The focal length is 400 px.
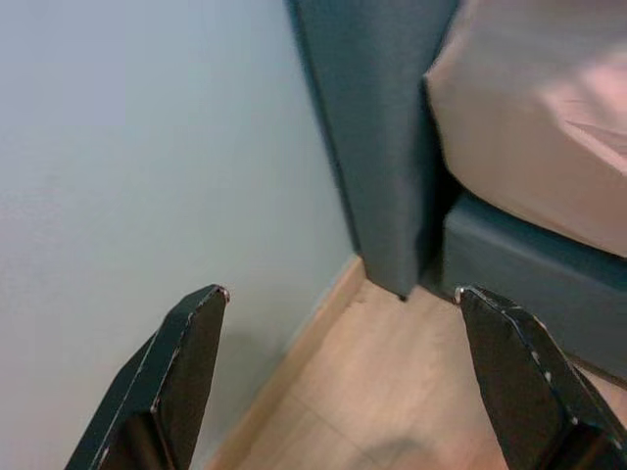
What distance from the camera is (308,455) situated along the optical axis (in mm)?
638

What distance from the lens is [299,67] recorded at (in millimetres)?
447

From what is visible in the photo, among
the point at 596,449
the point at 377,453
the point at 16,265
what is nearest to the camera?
the point at 596,449

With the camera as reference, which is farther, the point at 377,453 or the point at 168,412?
the point at 377,453

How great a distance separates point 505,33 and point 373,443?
587 millimetres

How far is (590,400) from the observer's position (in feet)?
0.221

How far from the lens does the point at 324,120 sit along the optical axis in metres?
0.526

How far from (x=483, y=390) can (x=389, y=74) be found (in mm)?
349

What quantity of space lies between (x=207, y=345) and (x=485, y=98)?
1.202ft

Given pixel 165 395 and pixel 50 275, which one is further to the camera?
pixel 50 275

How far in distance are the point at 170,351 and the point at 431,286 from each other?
77.8cm

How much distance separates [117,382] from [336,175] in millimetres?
547

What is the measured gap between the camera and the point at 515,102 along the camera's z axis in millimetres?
352

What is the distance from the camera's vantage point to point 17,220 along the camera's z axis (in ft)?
0.902

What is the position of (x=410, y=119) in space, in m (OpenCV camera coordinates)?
(0.103, -0.127, 0.443)

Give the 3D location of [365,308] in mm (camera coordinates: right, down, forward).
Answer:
(97, 152, 814)

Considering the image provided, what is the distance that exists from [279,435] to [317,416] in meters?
0.070

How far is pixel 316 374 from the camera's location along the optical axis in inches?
28.78

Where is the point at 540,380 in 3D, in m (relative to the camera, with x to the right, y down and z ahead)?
(0.041, 0.027, 0.073)

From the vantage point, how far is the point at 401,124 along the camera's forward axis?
44.1 cm

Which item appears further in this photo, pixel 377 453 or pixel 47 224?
pixel 377 453

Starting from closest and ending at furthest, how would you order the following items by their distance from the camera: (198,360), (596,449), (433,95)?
(596,449) → (198,360) → (433,95)

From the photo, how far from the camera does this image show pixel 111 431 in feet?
0.212
